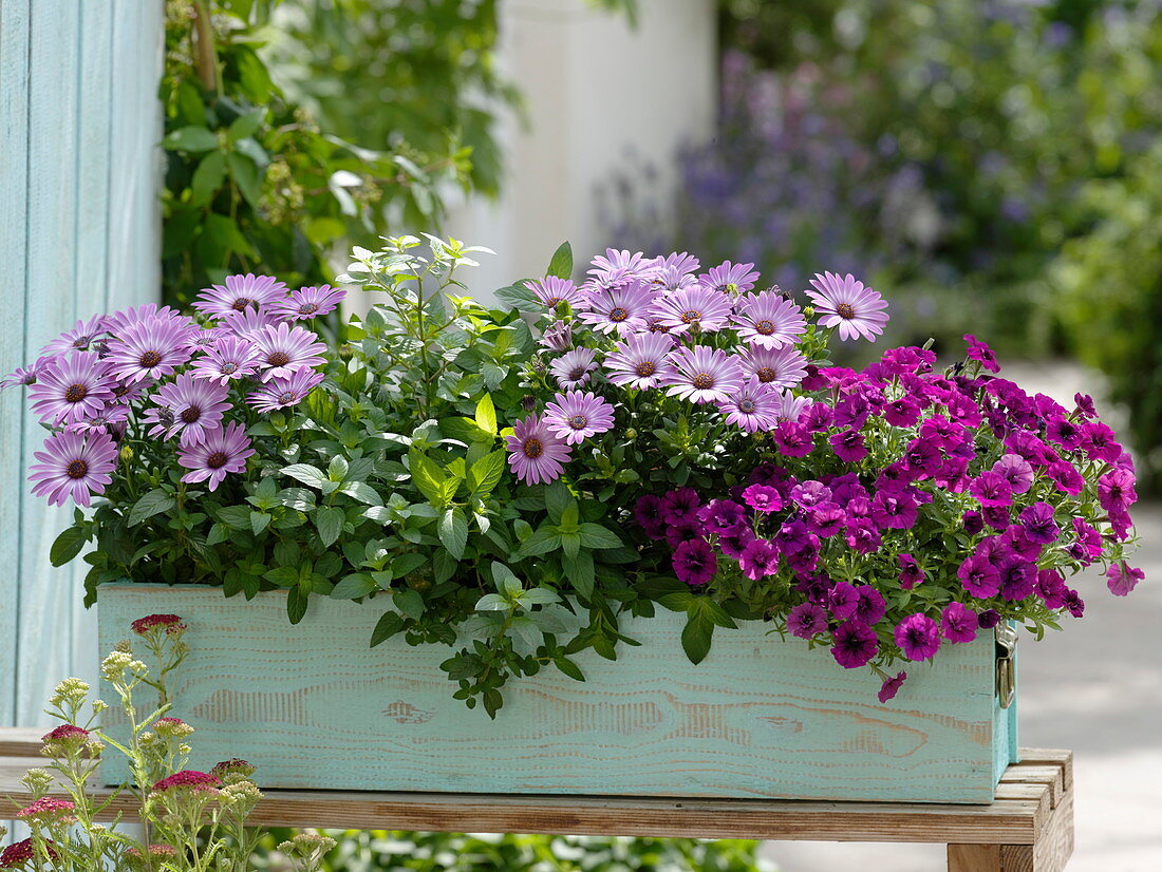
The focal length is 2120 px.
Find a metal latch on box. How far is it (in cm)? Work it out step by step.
Location: (1007, 664)
Opposite edges: (1006, 624), (1007, 707)
Size in pixels = sqrt((1007 - 1006)**2 + (707 - 624)**2) = 83 px
Real size ~ 5.9 cm
Depth = focal length * real size / size in pixels = 2120 * 5.9 / 83 = 150.7 cm
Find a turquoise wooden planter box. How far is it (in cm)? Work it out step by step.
Location: (559, 717)
Opposite edges: (106, 647), (1012, 744)
Size in pixels = sqrt((1012 - 106)**2 + (744 - 647)**2) = 911 px
Real size ~ 64.9 cm
Depth = focal length * real size / size in pixels = 2120 * 64.9 / 911 = 151.0 cm
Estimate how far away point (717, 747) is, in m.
1.500
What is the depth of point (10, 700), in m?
1.739
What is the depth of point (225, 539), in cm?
150.1
